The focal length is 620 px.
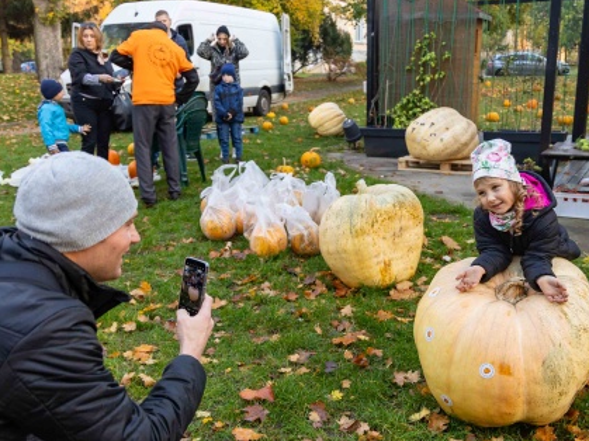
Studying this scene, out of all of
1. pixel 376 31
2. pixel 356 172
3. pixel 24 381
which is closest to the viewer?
pixel 24 381

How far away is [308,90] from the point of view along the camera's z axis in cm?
2575

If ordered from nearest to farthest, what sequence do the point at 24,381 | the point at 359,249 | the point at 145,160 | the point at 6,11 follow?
the point at 24,381, the point at 359,249, the point at 145,160, the point at 6,11

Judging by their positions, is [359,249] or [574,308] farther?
[359,249]

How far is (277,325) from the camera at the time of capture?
175 inches

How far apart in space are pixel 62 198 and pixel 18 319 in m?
0.38

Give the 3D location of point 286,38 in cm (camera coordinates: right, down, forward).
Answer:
(-26, -583, 1983)

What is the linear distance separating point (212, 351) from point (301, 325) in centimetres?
68

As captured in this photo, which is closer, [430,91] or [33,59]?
[430,91]

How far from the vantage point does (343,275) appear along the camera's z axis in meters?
4.91

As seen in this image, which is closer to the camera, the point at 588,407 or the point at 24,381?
the point at 24,381

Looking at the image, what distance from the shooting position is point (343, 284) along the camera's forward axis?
5042 millimetres

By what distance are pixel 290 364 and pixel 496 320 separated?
1.47 metres

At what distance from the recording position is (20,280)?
65.2 inches

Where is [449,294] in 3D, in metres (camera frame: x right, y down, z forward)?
(0.81, 0.39, 3.21)

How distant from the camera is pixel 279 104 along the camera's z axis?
770 inches

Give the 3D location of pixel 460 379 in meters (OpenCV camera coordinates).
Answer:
(0.81, 0.78, 2.98)

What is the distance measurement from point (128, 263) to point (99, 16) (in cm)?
2581

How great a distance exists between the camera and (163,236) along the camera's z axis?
643 centimetres

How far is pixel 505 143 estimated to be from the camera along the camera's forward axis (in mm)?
3105

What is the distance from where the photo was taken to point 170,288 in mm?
5104

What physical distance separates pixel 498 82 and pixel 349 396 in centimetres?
1124

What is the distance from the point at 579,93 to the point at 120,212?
753 centimetres
